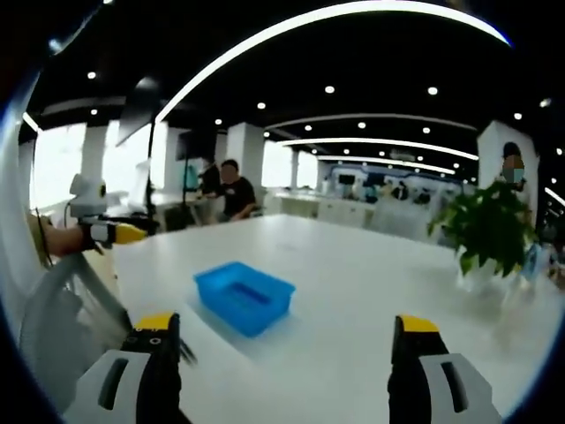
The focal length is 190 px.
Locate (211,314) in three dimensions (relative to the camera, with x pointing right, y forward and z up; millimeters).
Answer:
(-137, 302, -166)

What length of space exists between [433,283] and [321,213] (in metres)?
2.52

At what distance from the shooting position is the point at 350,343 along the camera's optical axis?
253 millimetres

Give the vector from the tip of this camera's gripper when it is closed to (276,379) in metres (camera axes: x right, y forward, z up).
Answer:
(-0.015, 0.060, -0.140)

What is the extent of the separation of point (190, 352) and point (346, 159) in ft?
18.81

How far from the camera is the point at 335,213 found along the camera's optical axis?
2.78 m

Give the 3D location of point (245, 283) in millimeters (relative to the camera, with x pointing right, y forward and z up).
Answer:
(-89, 405, -130)

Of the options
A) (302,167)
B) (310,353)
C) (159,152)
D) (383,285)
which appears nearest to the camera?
(310,353)

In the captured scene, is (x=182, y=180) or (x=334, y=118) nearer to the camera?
(x=182, y=180)

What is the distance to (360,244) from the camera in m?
0.80

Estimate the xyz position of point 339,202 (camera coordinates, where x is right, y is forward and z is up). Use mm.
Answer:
(820, 2734, 347)

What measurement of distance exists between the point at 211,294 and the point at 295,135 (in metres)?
5.43

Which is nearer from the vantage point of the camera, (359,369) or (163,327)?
(163,327)

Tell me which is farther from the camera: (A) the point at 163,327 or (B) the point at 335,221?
(B) the point at 335,221

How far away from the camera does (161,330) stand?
6.7 centimetres

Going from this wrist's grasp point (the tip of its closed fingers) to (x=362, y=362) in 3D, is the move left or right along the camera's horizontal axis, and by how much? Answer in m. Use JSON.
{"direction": "right", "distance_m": 0.112}

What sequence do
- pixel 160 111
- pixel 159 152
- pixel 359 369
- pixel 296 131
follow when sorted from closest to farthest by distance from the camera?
1. pixel 359 369
2. pixel 160 111
3. pixel 159 152
4. pixel 296 131

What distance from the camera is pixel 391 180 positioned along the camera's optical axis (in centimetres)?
443.4

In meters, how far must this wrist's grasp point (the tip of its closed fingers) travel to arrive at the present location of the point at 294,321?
0.22

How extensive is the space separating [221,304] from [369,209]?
269.3cm

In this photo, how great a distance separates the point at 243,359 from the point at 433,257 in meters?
0.83

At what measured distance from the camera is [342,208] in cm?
270.0

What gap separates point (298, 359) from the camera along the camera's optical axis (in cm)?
22.4

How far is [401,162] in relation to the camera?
169.08 inches

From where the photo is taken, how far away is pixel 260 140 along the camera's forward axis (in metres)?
4.03

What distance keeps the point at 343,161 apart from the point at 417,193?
2.37 metres

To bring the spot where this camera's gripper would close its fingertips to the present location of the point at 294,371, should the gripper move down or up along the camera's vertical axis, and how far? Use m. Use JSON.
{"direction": "down", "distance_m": 0.138}
